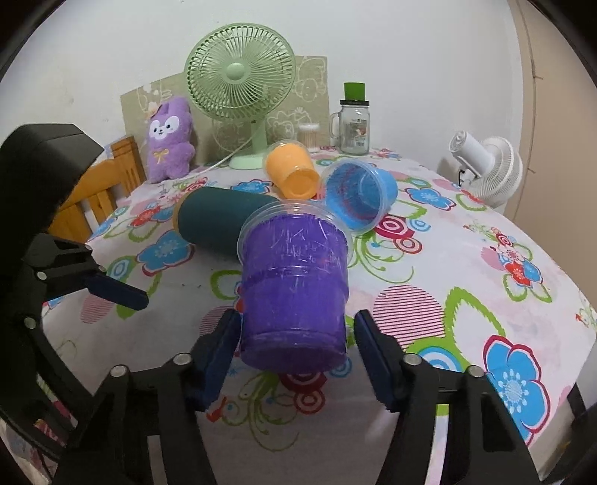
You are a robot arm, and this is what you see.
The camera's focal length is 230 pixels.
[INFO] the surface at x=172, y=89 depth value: 0.436 m.
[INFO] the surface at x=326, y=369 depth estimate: 0.110 m.
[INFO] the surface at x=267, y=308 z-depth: 0.098 m.
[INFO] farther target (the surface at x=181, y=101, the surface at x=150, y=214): The surface at x=181, y=101.
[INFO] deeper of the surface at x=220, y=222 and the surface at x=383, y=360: The surface at x=220, y=222.
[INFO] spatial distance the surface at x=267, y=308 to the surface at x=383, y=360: 0.054 m.
